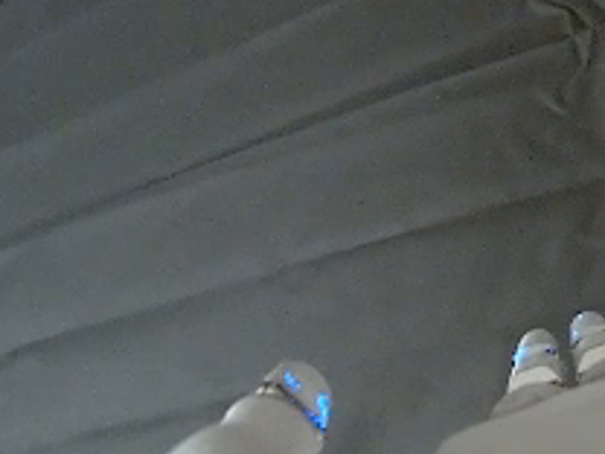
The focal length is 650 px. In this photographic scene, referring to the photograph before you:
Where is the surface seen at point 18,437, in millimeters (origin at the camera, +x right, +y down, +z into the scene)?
(-217, 160, 643)

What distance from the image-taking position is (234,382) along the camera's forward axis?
22.04 inches

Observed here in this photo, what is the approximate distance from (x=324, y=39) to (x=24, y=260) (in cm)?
31.3

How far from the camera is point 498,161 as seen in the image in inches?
18.73

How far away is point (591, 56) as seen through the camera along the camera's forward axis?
0.447 metres

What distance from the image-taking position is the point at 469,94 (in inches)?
19.31

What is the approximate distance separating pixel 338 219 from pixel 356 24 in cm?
14.7

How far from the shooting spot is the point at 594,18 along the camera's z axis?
44.8cm

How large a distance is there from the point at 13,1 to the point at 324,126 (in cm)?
32.4

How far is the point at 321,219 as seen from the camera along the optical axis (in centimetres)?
53.9

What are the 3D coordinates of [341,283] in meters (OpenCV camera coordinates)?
(0.034, 0.041, 0.527)

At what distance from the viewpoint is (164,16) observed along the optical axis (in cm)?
62.2

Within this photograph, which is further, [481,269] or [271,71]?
[271,71]

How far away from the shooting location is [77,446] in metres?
0.617

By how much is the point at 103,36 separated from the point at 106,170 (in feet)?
0.360

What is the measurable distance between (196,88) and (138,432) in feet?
0.858

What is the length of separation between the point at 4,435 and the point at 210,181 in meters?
0.259

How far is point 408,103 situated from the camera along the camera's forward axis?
51.3 centimetres

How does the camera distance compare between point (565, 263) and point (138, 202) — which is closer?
point (565, 263)

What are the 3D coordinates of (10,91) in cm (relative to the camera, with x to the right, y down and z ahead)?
(-24.1, -11.1, 68.6)

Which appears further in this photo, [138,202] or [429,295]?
[138,202]
